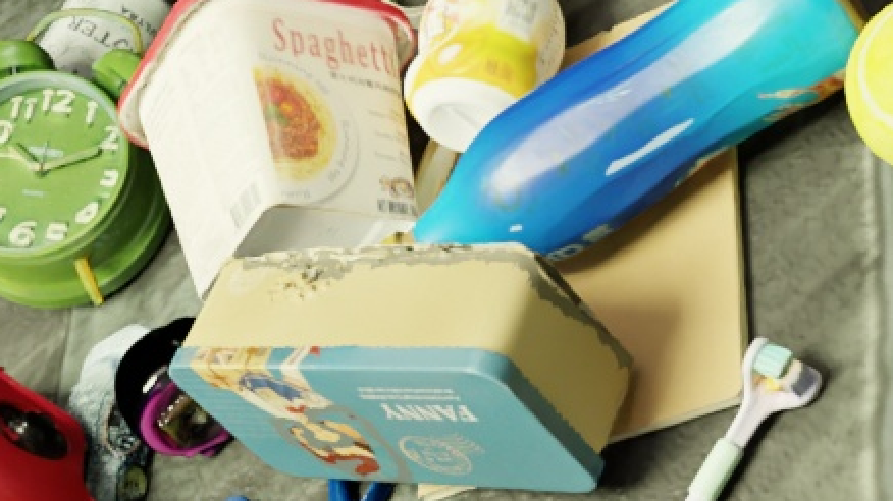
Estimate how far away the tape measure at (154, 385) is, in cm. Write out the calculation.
Opposite edges: (151, 328), (190, 457)
Actual size ≈ 5.9 cm
Size in pixels = sqrt((190 - 151)^2 + (457 - 328)^2) = 135 px
Focal length ≈ 1870 px
Depth = focal length * actual size / size in pixels = 1870 * 5.9 / 135 = 81.7 cm
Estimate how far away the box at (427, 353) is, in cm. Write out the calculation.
Opposite edges: (172, 359), (630, 386)
Actual size ≈ 17.4 cm
Size in pixels = sqrt((630 - 172)^2 + (386 - 359)^2) = 459 px
Depth = focal length * actual size / size in pixels = 1870 * 17.4 / 459 = 70.9 cm
